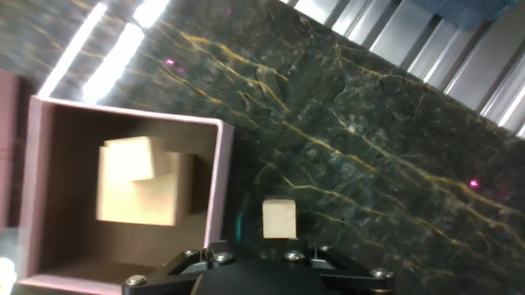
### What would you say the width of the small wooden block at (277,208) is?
2.7 centimeters

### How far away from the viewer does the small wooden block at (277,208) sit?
31.4 centimeters

